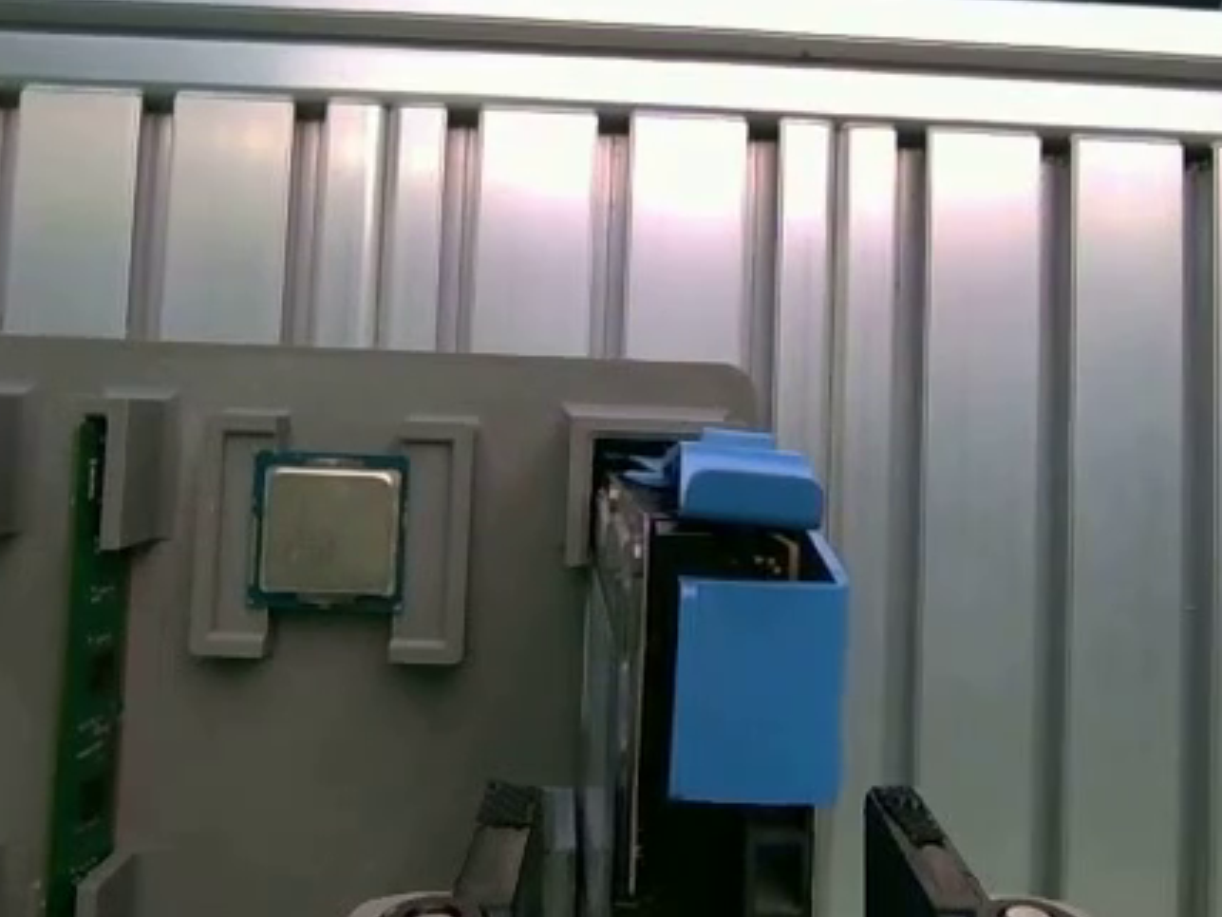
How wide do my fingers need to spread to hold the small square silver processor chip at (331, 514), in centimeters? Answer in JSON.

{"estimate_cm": 3.2}

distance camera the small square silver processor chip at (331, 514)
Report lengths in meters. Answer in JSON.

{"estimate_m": 0.262}

